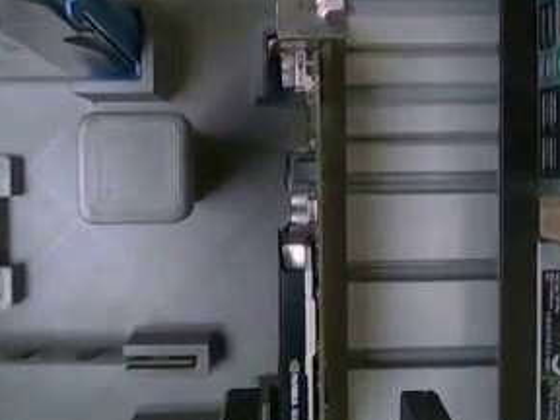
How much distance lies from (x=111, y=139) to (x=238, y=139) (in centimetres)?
14.0

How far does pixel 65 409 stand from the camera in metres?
0.341

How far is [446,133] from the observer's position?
0.341 metres

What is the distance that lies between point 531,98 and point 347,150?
0.267ft

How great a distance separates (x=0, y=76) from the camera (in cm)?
32.5

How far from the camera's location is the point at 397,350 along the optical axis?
346mm

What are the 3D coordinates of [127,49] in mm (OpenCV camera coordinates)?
(-56, -59, 280)

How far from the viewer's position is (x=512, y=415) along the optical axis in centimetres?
33.2

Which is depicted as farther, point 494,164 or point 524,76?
point 494,164

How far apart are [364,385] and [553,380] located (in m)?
0.081

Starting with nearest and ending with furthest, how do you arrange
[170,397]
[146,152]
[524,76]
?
[146,152]
[524,76]
[170,397]

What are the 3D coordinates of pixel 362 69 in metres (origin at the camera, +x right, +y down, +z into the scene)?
(0.037, -0.063, 0.339)

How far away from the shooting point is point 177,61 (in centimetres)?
33.2

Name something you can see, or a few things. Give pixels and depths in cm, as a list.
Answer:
- gpu (314,228): 26.6 cm

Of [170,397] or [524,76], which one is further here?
[170,397]

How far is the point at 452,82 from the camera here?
1.114 feet

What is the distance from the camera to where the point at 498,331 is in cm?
34.6
